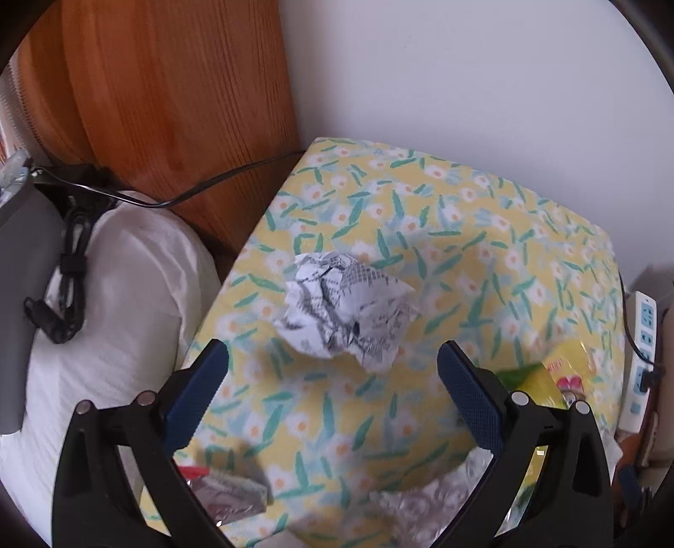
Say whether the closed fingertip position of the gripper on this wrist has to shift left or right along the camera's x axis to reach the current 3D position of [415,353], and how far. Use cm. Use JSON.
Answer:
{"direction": "right", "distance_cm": 5.1}

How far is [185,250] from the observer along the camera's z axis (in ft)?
0.598

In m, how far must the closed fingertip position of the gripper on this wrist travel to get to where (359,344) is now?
0.014

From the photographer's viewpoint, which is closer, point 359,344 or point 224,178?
point 359,344

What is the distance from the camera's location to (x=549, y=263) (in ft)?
0.550

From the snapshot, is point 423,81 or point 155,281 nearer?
point 155,281

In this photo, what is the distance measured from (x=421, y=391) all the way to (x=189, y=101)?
0.225m

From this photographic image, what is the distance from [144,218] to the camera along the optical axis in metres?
0.163

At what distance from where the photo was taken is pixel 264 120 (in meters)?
0.198

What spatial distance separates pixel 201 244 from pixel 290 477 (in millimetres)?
191

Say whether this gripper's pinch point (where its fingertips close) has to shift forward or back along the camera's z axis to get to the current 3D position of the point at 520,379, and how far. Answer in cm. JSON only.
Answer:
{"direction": "back", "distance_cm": 2.5}

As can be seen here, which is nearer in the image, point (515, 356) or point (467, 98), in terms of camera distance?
point (515, 356)

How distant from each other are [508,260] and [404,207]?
95mm

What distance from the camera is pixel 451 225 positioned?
18.6 centimetres

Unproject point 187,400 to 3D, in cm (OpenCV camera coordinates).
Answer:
(-4.8, 4.1, 6.9)

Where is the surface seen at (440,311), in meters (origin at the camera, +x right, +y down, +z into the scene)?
(0.071, 0.024, 0.159)

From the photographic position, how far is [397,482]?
11.5cm

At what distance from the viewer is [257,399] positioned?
0.459ft

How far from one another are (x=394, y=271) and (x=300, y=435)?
121mm

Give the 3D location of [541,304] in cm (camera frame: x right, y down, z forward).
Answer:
(16.4, 2.4, 15.4)

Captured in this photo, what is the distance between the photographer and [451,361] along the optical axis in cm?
9.4

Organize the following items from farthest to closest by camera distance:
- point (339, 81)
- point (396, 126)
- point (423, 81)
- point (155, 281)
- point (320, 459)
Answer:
point (396, 126) > point (339, 81) > point (423, 81) > point (155, 281) > point (320, 459)

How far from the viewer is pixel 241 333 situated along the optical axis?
0.516ft

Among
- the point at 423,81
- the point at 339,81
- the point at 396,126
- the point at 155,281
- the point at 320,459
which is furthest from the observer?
the point at 396,126

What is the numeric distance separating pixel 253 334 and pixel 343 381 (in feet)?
0.209

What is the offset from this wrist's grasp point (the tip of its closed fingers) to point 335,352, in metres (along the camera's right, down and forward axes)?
(0.002, 0.006, 0.002)

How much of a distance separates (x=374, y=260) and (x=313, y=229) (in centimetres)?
5.0
